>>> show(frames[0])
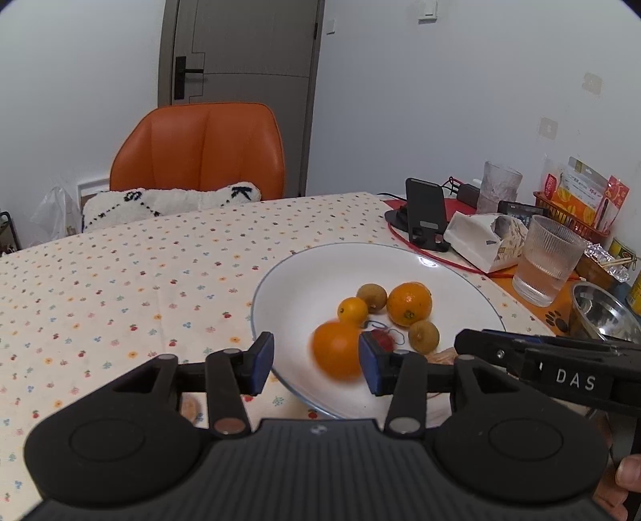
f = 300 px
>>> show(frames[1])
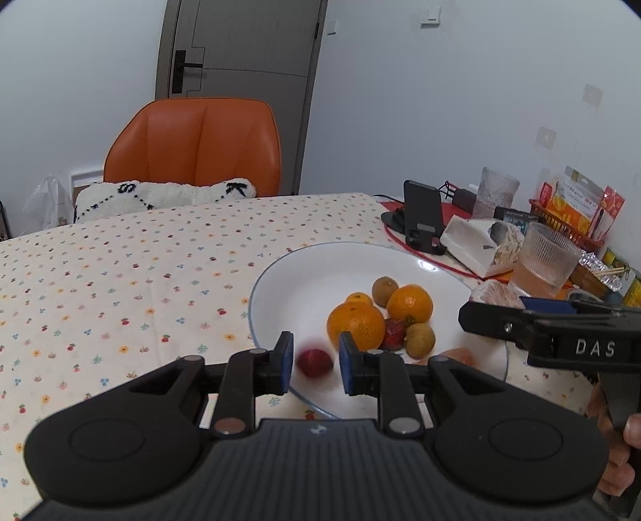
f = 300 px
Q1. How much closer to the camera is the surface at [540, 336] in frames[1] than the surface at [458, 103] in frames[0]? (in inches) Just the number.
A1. 27.1

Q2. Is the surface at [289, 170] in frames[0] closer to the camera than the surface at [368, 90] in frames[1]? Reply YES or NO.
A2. NO

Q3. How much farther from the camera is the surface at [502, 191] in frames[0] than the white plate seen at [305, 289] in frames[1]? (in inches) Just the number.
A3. 7.0

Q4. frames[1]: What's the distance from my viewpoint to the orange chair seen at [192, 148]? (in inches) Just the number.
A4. 26.5

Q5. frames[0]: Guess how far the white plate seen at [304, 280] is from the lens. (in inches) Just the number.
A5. 10.5

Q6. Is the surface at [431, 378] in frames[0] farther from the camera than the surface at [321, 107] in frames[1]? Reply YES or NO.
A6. NO

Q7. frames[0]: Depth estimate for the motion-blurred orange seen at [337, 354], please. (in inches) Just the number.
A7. 7.6

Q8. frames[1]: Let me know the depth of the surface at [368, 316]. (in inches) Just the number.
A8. 8.1

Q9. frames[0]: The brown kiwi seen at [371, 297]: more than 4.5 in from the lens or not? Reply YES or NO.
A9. YES

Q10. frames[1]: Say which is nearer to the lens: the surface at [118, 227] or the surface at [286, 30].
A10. surface at [118, 227]

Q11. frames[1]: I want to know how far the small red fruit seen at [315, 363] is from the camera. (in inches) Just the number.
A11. 7.5

